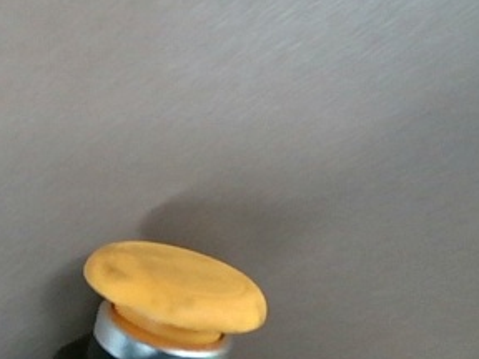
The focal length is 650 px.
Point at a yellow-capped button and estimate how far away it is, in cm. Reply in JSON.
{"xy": [183, 298], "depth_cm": 12.4}
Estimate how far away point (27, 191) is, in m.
0.160
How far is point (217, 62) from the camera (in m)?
0.157
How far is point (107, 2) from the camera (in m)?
0.156
